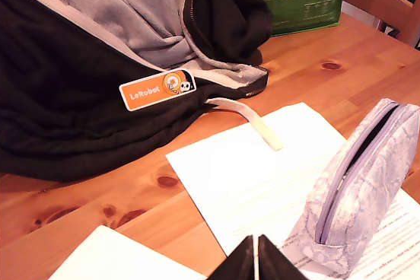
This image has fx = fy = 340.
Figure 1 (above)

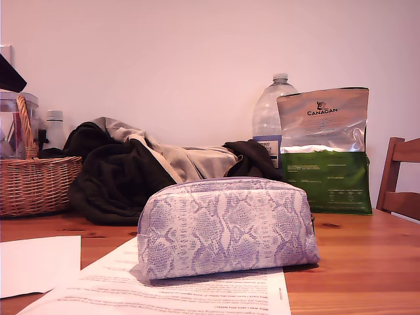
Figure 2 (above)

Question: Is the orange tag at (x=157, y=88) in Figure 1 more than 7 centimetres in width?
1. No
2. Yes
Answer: 1

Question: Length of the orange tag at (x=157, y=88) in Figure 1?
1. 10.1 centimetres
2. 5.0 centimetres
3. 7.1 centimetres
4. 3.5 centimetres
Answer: 1

